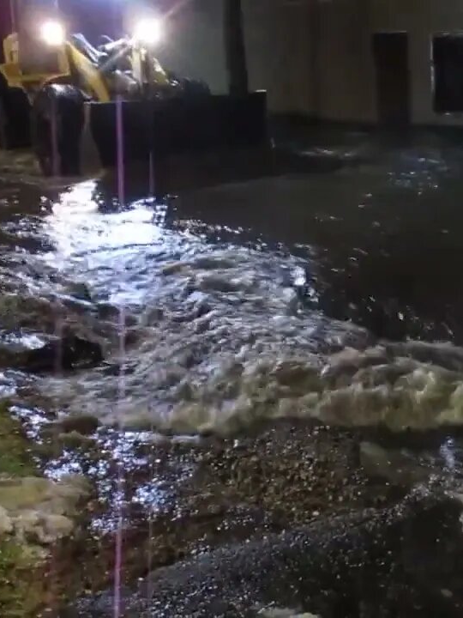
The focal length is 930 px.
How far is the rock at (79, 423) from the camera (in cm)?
501.6
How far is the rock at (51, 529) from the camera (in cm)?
393.2
